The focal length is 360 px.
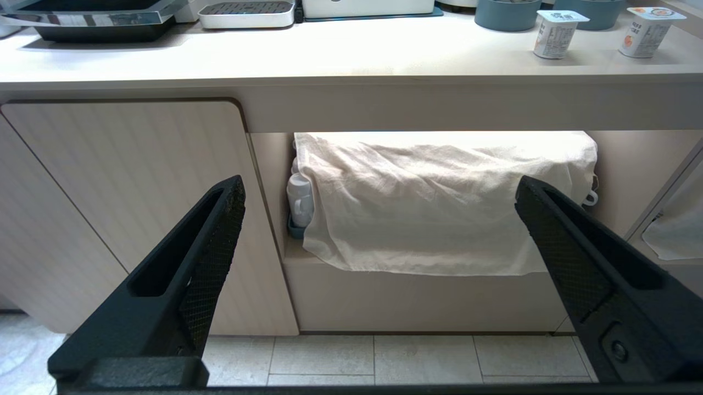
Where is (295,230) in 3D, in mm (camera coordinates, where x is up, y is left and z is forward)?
(-76, 148, 948)

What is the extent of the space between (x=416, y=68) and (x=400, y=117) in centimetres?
8.2

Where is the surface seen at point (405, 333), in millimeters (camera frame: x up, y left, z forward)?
(-437, -180, 1185)

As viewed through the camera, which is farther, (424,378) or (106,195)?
(424,378)

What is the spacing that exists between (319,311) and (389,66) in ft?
2.497

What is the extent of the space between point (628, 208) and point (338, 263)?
69.2 centimetres

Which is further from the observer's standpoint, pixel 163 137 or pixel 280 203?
pixel 280 203

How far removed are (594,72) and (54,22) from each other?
3.036 feet

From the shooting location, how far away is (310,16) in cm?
75.6

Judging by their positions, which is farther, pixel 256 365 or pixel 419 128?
pixel 256 365

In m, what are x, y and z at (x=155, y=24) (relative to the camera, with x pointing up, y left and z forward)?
(0.338, 0.375, 0.678)

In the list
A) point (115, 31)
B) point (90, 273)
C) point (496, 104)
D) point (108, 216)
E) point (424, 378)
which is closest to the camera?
point (496, 104)

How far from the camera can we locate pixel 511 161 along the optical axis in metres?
0.875

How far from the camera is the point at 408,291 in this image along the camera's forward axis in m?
0.987

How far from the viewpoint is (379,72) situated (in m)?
0.562

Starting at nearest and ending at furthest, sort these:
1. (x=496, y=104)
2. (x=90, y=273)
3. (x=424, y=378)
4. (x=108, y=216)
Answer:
(x=496, y=104) → (x=108, y=216) → (x=90, y=273) → (x=424, y=378)

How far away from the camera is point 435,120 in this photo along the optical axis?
1.992 feet

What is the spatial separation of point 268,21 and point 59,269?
2.770 feet

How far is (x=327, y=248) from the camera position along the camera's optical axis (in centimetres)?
92.2

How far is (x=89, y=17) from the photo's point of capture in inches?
25.05

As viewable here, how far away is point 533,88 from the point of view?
1.851 ft

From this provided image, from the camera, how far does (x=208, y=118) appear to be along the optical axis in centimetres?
60.2

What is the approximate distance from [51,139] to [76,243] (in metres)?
0.328
